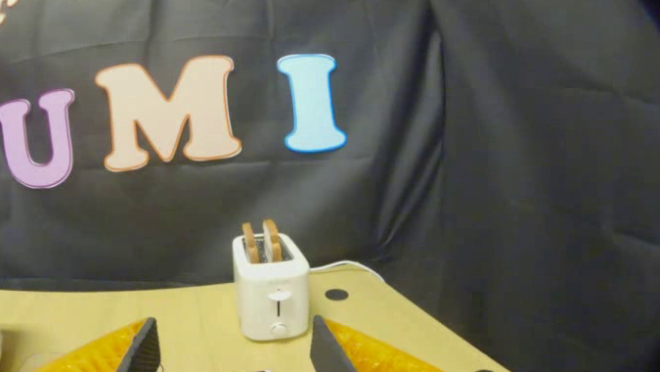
### Depth reading at the spot at pixel 8,51?
About 458 millimetres.

### Estimate the distance that separates the spot at pixel 152,262 and the spot at pixel 448,107.
About 1077 millimetres.

### How far apart are the spot at pixel 8,51 and the spot at pixel 417,196 in real space, point to point?
About 1373 millimetres.

### What's the distance from my viewpoint to the spot at pixel 417,196?
About 993 millimetres.

